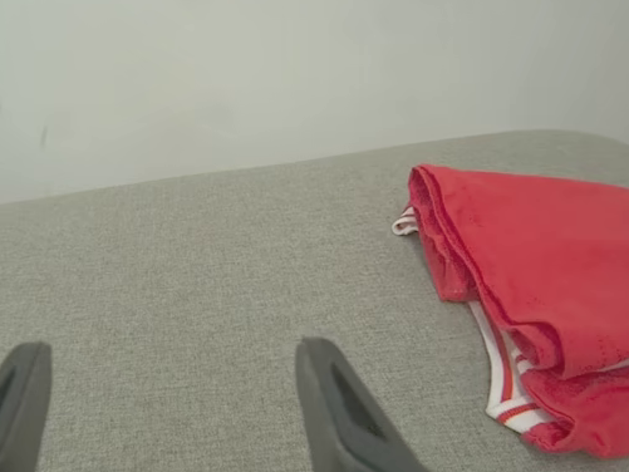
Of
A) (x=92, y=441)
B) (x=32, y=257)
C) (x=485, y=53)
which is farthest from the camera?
(x=485, y=53)

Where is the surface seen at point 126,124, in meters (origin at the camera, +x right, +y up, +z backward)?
(-0.185, 0.111, -0.607)

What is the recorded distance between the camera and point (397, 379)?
0.859ft

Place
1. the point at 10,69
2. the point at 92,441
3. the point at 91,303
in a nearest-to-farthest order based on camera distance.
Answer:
the point at 92,441 → the point at 91,303 → the point at 10,69

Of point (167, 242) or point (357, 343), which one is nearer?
point (357, 343)

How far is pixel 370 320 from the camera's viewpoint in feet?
0.97

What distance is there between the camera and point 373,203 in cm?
40.8

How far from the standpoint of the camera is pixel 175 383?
0.842 feet

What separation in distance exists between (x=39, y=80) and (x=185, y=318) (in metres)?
0.39

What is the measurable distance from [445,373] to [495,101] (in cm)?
46.6

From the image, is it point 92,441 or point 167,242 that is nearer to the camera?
point 92,441

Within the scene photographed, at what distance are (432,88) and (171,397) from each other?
0.49 metres

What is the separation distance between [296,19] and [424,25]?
119 millimetres

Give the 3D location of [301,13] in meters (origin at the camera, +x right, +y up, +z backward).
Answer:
(-0.015, 0.198, -0.600)

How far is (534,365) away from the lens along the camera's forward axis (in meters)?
0.25

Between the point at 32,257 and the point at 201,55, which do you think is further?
the point at 201,55

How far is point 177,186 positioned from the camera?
0.46 m

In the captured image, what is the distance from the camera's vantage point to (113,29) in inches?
22.45

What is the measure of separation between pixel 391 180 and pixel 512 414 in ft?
0.75

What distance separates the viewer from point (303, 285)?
32.0cm

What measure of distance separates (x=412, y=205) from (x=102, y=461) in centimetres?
21.4

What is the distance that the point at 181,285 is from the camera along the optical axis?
32.2 cm

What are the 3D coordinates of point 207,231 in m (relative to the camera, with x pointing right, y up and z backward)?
(-0.065, 0.004, -0.378)
